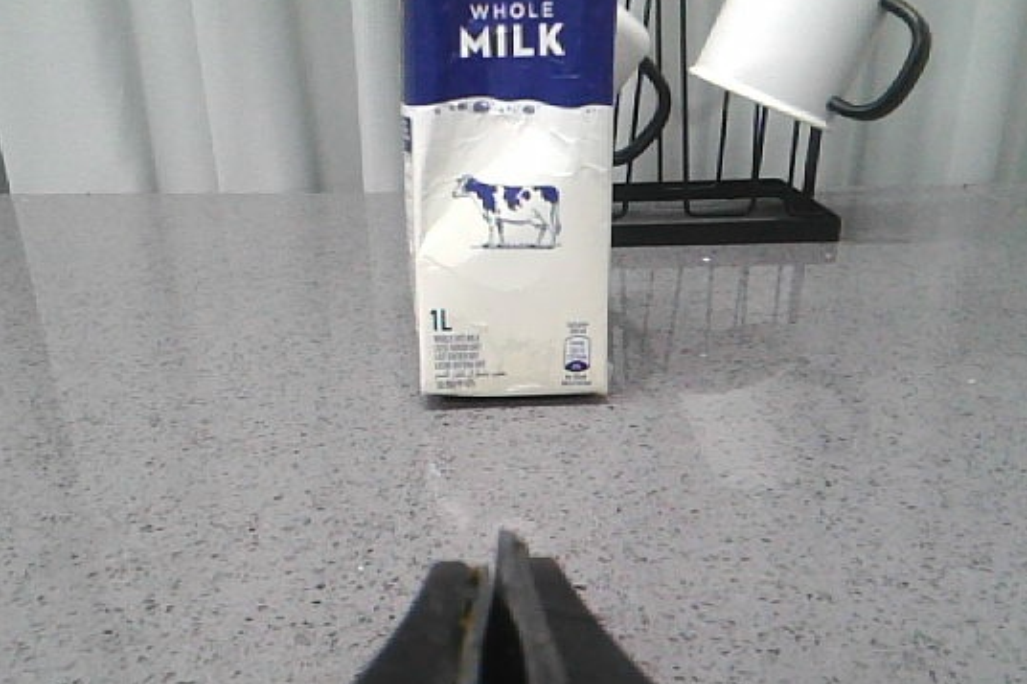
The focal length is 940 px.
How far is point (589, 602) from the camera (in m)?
0.26
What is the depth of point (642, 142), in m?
0.58
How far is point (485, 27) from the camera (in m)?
0.32
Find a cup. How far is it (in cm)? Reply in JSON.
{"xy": [784, 48], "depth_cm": 51.7}
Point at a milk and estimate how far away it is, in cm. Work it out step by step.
Pixel: (508, 64)
Edges: (405, 189), (610, 192)
Apparent size = √((610 - 405)² + (192 - 189)²) = 205 px
Actual size ≈ 7.3 cm
Distance from the camera = focal length × actual size / apparent size = 940 × 7.3 / 205 = 33.5 cm
